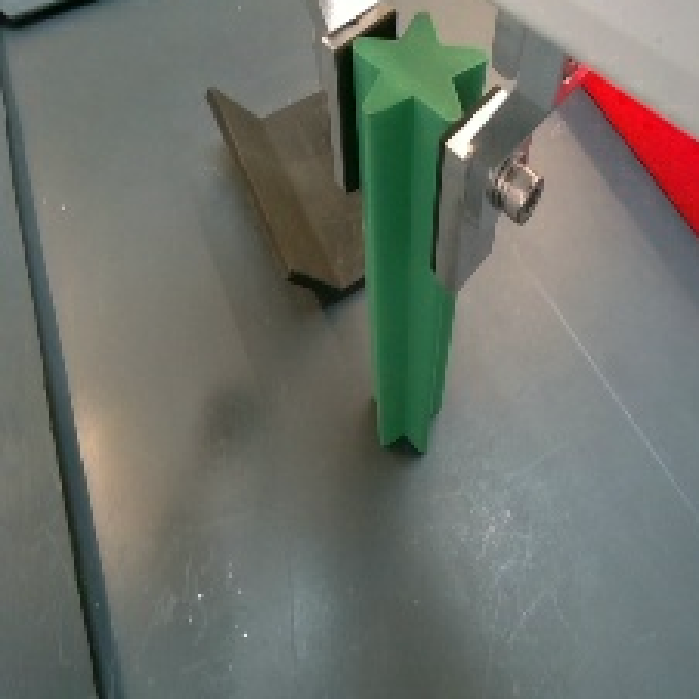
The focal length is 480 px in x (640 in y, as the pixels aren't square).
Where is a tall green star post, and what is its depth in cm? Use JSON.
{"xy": [409, 91], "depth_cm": 12.2}
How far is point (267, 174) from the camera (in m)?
0.277
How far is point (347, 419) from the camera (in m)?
0.241
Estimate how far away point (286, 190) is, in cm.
28.4
